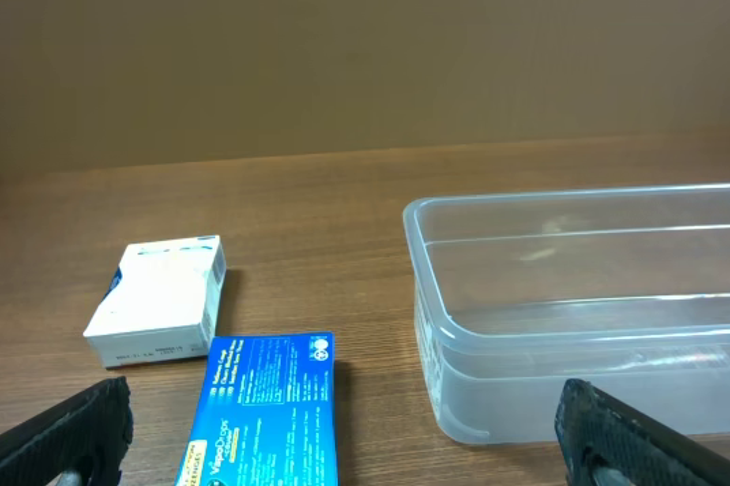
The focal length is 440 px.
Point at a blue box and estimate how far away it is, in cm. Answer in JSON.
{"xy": [262, 445], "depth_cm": 22.9}
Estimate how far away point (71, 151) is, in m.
0.607
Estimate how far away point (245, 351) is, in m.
0.283
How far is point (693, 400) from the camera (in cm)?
23.5
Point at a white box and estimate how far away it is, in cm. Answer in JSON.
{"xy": [153, 319], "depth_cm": 30.1}
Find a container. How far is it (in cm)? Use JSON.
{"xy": [608, 286], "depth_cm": 34.6}
